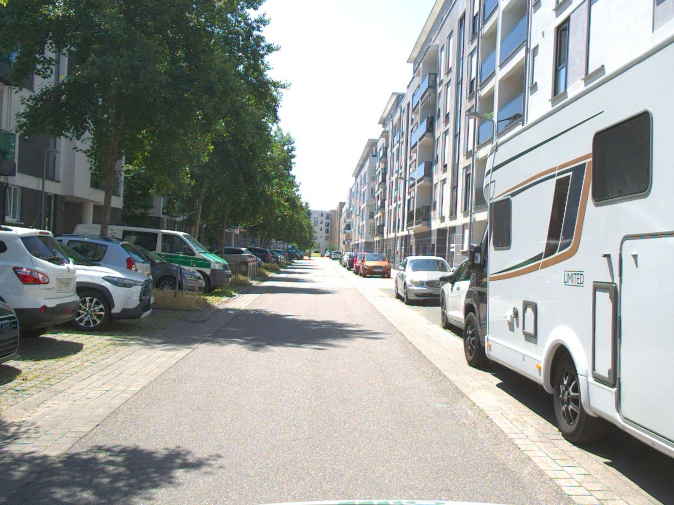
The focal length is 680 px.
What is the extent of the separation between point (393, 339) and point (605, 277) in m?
7.24

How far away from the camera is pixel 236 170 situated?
1157 inches

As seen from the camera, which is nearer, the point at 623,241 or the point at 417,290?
the point at 623,241

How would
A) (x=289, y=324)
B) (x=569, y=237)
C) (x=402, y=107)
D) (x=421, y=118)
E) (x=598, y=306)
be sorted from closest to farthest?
(x=598, y=306)
(x=569, y=237)
(x=289, y=324)
(x=421, y=118)
(x=402, y=107)

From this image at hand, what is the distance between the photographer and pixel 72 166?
2818 cm

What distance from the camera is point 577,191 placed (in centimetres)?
556

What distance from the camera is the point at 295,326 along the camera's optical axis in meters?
13.8

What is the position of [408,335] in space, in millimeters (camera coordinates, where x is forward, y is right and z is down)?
(12552, 1332, 1464)

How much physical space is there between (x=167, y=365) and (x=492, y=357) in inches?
163

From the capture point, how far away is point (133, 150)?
65.7 ft

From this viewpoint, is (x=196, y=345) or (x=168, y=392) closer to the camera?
(x=168, y=392)

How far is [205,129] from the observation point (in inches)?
659

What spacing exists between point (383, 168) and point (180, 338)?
67.7 m

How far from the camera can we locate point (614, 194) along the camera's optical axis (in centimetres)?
488

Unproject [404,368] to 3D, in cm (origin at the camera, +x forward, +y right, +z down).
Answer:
(891, 89, 146)

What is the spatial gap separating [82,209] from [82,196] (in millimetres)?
3109

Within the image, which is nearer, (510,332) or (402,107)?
(510,332)

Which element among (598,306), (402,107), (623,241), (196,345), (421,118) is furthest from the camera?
(402,107)

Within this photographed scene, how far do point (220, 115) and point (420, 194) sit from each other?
33.3m

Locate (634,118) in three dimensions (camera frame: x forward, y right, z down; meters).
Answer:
(4.54, 2.01, -0.87)

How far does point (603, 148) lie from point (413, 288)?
15.1 metres

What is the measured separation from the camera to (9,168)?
22010 millimetres

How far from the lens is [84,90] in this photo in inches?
705
